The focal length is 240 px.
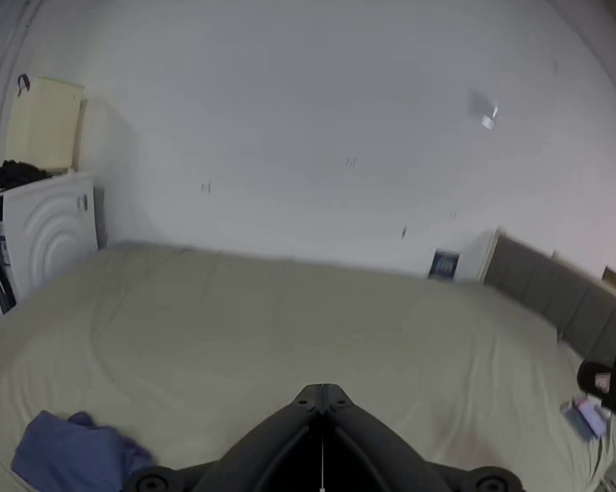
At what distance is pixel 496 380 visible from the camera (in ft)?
1.598

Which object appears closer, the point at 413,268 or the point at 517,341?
the point at 517,341

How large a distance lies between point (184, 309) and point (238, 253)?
50.5 centimetres

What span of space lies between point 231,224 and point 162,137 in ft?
1.991

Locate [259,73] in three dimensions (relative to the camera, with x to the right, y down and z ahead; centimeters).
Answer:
(-24.3, -84.8, 100.3)

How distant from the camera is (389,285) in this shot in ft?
3.525

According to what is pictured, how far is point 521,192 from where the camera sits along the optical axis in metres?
1.093

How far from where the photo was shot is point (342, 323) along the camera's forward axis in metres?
0.747

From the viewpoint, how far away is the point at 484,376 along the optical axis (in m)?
0.516

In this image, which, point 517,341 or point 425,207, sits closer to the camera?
point 517,341

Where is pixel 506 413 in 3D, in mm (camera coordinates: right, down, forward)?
(488, 392, 362)

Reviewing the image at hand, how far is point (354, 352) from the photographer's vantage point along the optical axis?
605 millimetres

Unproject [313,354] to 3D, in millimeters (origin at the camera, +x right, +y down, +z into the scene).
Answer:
(11, 275, 580)

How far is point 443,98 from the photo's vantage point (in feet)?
3.351

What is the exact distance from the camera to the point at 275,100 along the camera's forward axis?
1.033 meters

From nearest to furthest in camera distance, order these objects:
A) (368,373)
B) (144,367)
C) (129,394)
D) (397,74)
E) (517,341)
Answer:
(129,394)
(144,367)
(368,373)
(517,341)
(397,74)

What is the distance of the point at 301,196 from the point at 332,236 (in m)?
0.237

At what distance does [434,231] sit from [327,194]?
22.74 inches

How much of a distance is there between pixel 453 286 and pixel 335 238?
0.739 metres

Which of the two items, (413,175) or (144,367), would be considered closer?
(144,367)

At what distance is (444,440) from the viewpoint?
0.315 m

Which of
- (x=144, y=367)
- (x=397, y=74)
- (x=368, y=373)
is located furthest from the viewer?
(x=397, y=74)

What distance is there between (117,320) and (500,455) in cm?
100.1
